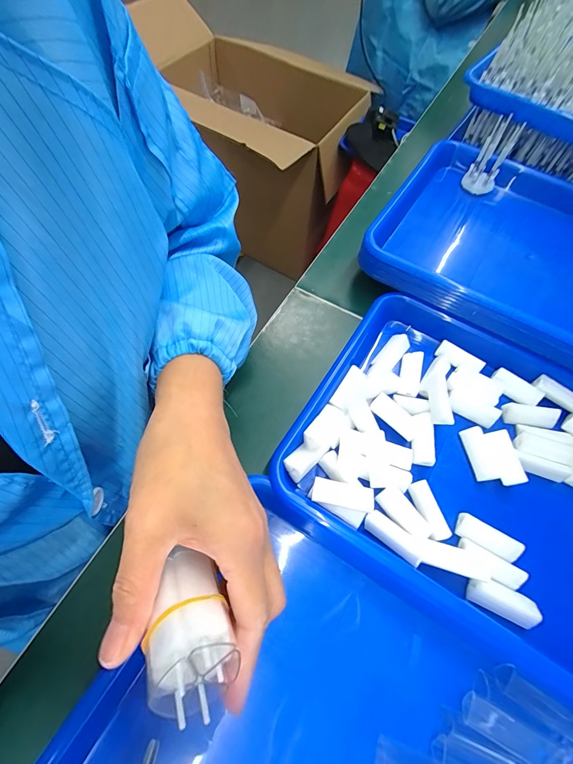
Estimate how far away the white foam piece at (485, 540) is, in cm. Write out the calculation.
Edge pixels: (456, 520), (521, 554)
Real size ≈ 5.8 cm
Apparent size = √((521 - 456)² + (554 - 520)²) = 73 px
Focal length ≈ 330 px
Depth = focal length × real size / apparent size = 330 × 5.8 / 73 = 26.2 cm
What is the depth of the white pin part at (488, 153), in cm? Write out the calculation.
Edge pixels: (510, 116), (469, 194)
Real size ≈ 10.4 cm
Apparent size = √((510 - 469)² + (194 - 116)²) = 88 px
Depth = focal length × real size / apparent size = 330 × 10.4 / 88 = 39.0 cm
